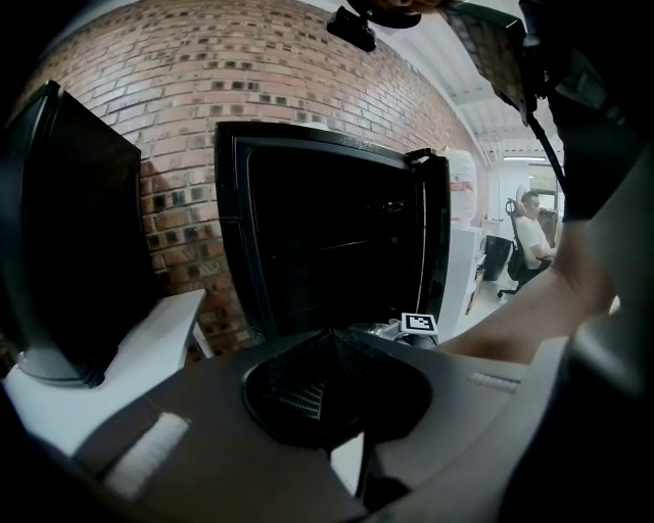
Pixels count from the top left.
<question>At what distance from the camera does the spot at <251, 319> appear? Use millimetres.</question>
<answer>About 170 mm</answer>
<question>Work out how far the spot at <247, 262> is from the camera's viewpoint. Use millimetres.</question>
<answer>About 158 mm</answer>
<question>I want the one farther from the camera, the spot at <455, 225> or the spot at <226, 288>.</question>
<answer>The spot at <455, 225></answer>
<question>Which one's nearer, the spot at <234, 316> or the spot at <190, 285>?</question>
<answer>The spot at <190, 285></answer>
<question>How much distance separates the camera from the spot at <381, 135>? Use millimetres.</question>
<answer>About 709 mm</answer>
